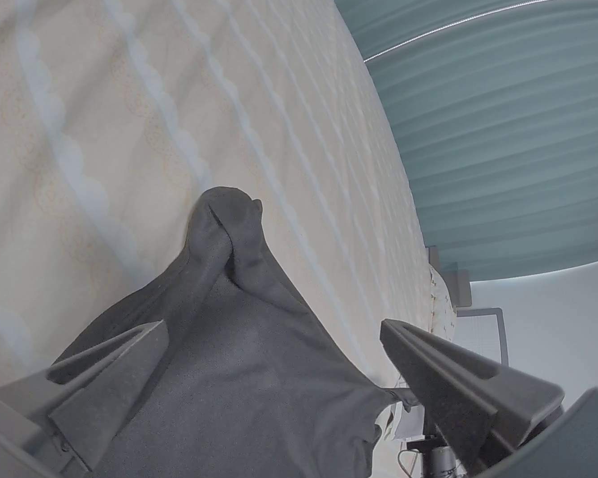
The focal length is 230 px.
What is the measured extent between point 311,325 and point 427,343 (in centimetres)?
17.5

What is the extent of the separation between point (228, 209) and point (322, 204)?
0.559 ft

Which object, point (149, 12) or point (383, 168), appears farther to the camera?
point (383, 168)

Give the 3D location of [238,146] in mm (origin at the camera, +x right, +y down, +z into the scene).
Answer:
(-53, -82, 192)

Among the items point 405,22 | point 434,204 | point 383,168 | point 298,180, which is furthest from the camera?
point 434,204

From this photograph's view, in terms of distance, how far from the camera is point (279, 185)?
0.770 ft

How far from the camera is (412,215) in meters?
0.99

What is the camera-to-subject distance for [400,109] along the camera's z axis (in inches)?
46.65

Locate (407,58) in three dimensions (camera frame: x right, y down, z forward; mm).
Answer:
(628, -961, 995)

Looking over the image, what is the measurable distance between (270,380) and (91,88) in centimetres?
25.5

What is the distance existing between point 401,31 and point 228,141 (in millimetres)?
1393

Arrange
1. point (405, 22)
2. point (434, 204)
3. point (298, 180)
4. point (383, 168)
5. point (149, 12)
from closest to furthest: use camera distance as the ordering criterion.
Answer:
point (149, 12)
point (298, 180)
point (383, 168)
point (405, 22)
point (434, 204)

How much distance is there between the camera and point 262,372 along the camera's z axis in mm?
179

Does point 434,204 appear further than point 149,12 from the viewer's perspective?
Yes

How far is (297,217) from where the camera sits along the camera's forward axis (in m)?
0.25

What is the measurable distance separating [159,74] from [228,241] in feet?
0.45

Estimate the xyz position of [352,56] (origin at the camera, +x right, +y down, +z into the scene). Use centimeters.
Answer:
(20.6, -63.3, 66.5)

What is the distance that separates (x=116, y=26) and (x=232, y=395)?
28.9 centimetres

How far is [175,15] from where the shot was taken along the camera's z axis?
0.435 feet

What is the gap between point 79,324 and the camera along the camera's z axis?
0.281 feet

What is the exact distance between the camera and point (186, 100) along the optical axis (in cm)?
14.8

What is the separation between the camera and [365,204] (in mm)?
452

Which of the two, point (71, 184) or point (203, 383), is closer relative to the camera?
point (71, 184)
